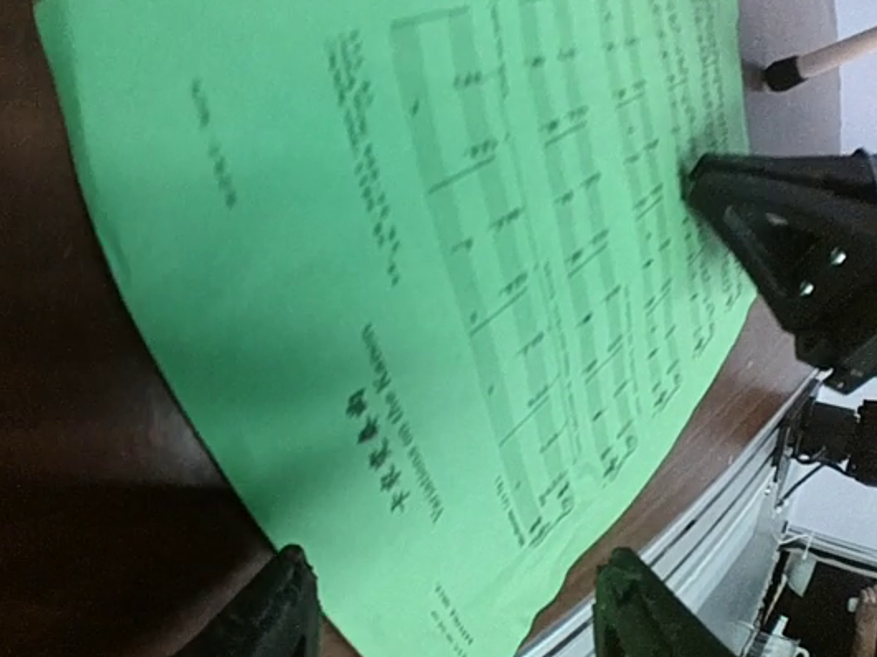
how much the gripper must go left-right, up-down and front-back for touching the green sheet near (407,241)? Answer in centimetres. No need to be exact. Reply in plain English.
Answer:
Shift 1 cm left, 5 cm up and 5 cm forward.
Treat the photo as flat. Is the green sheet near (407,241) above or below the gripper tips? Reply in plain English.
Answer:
In the photo, the green sheet near (407,241) is above the gripper tips.
